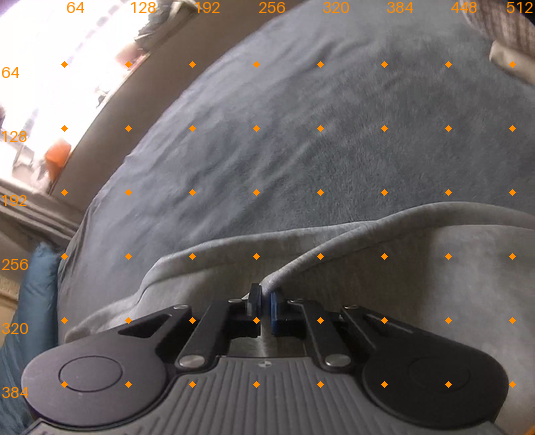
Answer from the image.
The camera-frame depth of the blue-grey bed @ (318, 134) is 26 cm.
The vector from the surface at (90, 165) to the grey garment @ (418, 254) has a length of 158 cm.
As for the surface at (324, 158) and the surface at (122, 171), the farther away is the surface at (122, 171).
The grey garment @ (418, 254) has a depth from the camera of 14 cm.
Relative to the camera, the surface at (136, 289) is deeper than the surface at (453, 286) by 22 cm.
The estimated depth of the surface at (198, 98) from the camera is 50 cm.
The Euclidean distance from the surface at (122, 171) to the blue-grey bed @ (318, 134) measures 59 cm.
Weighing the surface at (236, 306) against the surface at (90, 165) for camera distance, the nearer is the surface at (236, 306).
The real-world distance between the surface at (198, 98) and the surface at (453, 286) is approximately 58 cm.
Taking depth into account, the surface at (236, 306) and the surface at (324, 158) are 19 cm apart.
